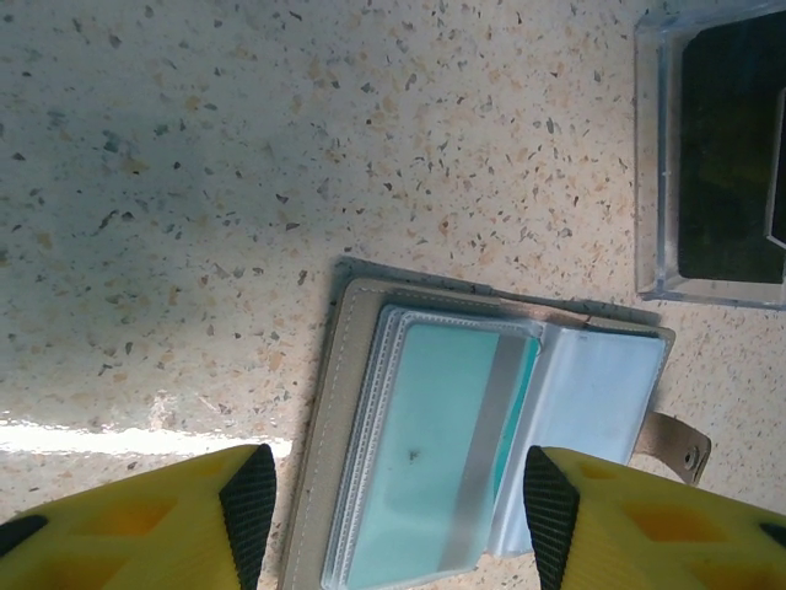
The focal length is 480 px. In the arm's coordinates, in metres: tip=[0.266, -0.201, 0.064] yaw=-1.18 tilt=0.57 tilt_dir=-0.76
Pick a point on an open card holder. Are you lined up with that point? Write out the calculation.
Open card holder: pixel (328, 407)
Going straight down, the gripper lands at: (308, 373)
Offset right in the image: about 0.003 m
Offset up in the image: about -0.009 m
Image right, in the arm's axes = (cos(yaw), sin(yaw)) = (cos(-1.18), sin(-1.18)) = (0.381, -0.925)
Image up, in the arm's axes = (-sin(yaw), cos(yaw)) = (0.925, 0.381)
Move = offset right * image right + offset up * image up = 0.003 * (0.381, -0.925) + (-0.009) * (0.925, 0.381) = (-0.007, -0.006) m
New position = tip + move = (0.266, -0.201) + (-0.007, -0.006) = (0.259, -0.207) m
Length of the move = sqrt((-0.007)^2 + (-0.006)^2) = 0.009 m
Lined up (within 0.02 m)? 0.009 < 0.02, so yes
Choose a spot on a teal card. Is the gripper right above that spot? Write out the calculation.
Teal card: pixel (441, 456)
Going straight down, the gripper lands at: (308, 373)
Offset right in the image: about 0.038 m
Offset up in the image: about -0.032 m
Image right, in the arm's axes = (cos(yaw), sin(yaw)) = (cos(-1.18), sin(-1.18)) = (0.381, -0.925)
Image up, in the arm's axes = (-sin(yaw), cos(yaw)) = (0.925, 0.381)
Move = offset right * image right + offset up * image up = 0.038 * (0.381, -0.925) + (-0.032) * (0.925, 0.381) = (-0.015, -0.047) m
New position = tip + move = (0.266, -0.201) + (-0.015, -0.047) = (0.251, -0.248) m
Length of the move = sqrt((-0.015)^2 + (-0.047)^2) = 0.049 m
Lined up (within 0.02 m)? 0.049 >= 0.02, so no
